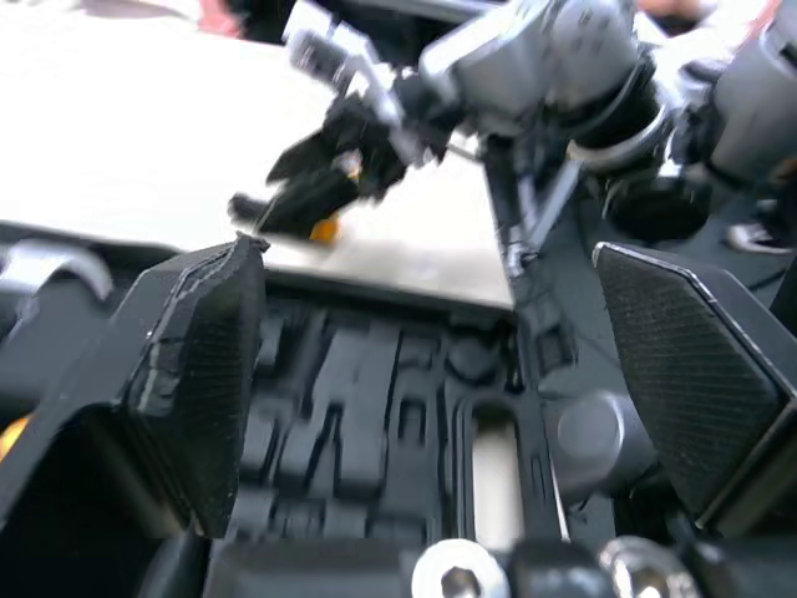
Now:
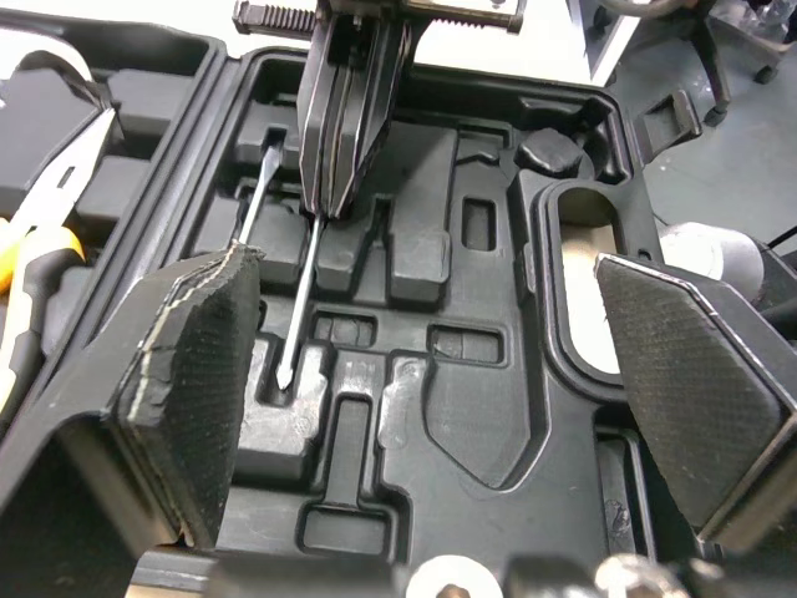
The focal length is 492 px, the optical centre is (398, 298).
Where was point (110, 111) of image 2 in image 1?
hidden
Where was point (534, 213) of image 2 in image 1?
[455, 414]
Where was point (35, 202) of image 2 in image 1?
hidden
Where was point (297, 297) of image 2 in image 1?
[262, 490]
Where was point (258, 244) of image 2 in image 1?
hidden
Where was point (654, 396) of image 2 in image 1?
on the gripper
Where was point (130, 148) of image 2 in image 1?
hidden
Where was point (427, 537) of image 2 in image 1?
out of view
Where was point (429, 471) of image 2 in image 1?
out of view
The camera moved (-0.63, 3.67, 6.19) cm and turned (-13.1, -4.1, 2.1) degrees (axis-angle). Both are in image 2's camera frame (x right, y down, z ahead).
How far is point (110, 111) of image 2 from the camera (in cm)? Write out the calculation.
Match in image 1: hidden, so can't triangulate
Depth ≈ 21.5 cm
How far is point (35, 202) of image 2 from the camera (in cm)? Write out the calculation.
Match in image 1: hidden, so can't triangulate
Depth ≈ 18.1 cm
